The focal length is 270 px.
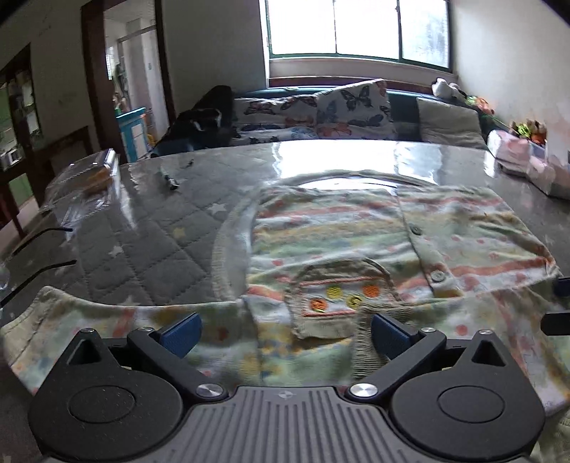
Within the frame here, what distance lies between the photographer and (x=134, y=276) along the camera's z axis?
0.218 metres

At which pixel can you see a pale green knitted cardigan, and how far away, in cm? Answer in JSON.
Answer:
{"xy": [356, 235], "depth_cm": 24.8}

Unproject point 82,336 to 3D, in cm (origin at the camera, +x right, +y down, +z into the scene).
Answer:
(-7.9, 3.3, 7.5)

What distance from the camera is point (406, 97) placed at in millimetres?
1662

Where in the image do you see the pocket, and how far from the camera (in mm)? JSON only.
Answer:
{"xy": [338, 299], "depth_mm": 182}

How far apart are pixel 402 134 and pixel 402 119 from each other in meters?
0.132

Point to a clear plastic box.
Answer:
(89, 178)

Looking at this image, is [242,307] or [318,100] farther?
[318,100]

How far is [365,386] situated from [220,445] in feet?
0.139

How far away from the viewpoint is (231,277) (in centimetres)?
21.2

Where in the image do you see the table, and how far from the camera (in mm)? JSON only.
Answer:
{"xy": [149, 228], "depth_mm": 285}

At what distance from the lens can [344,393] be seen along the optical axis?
65mm

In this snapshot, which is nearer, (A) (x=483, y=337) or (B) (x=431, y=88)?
(A) (x=483, y=337)

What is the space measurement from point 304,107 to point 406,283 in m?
1.807

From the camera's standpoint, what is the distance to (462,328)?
14.2cm

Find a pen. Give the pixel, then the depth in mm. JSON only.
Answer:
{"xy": [169, 181], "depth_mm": 384}

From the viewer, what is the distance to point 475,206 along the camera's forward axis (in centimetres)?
27.8

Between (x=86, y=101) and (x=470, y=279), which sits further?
(x=86, y=101)

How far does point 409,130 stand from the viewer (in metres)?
1.771

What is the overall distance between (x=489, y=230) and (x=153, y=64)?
16.259ft

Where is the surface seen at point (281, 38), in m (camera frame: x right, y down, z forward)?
(-0.059, -2.214, 2.086)

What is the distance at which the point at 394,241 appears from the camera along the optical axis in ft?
0.773

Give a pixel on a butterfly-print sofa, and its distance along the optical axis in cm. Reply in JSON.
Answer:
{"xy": [320, 114], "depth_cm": 168.1}
